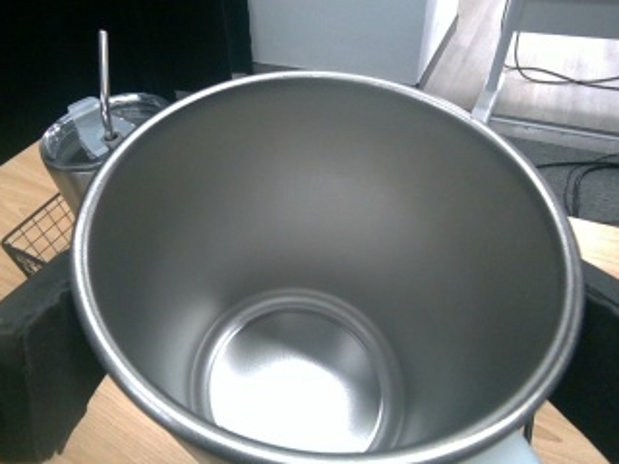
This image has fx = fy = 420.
Query: closer one? the spot at 6,275 / the spot at 490,364
Reply in plain English.
Result: It's the spot at 490,364.
Query: closer one? the spot at 327,144 / the spot at 264,24
Reply in plain English.
Result: It's the spot at 327,144.
Query: closer one? the spot at 339,62 / the spot at 482,352
Reply in plain English.
Result: It's the spot at 482,352.
Query: distance from camera to the spot at 598,165? Reply in plain English.
Result: Maybe 147.9 cm.
